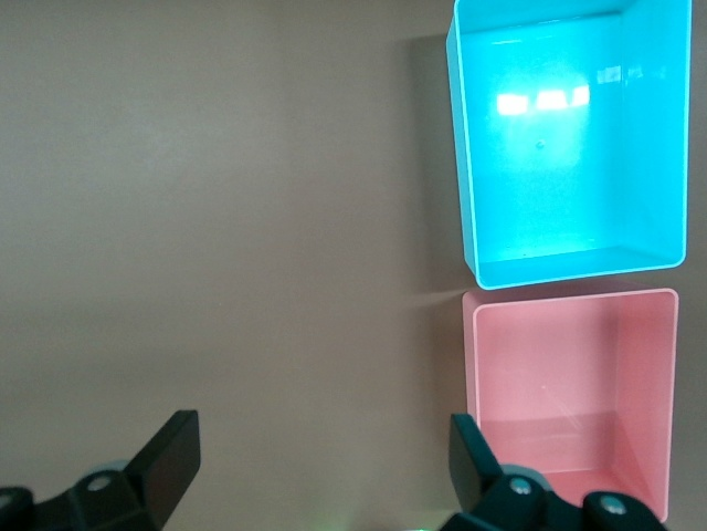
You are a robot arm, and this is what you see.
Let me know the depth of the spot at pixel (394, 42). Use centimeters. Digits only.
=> 53.4
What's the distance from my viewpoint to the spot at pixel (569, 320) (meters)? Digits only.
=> 0.595
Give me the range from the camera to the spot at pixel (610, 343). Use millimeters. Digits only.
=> 600
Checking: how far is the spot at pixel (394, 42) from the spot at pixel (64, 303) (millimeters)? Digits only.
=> 578
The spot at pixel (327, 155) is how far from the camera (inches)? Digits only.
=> 22.1
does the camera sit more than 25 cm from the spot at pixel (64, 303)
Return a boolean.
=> True
